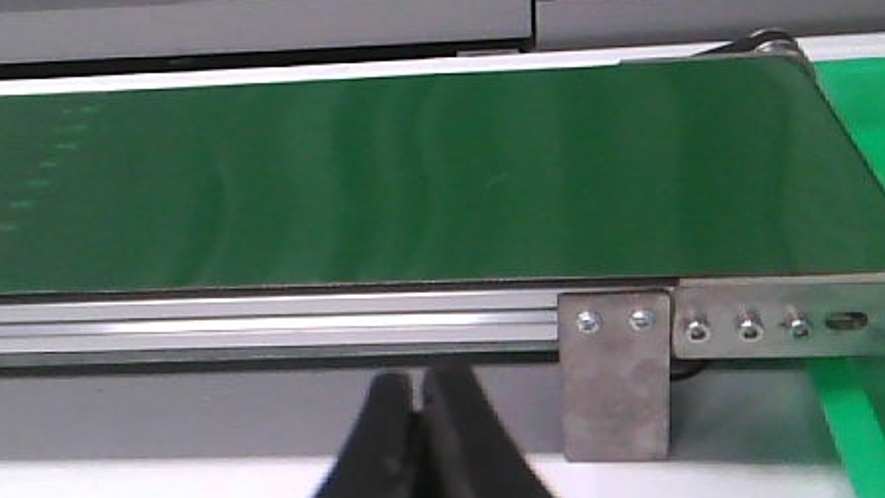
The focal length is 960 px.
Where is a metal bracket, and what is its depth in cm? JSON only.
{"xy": [613, 332], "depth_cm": 28.9}
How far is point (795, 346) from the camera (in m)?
0.281
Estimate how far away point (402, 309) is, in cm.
29.5
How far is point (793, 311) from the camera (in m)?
0.276
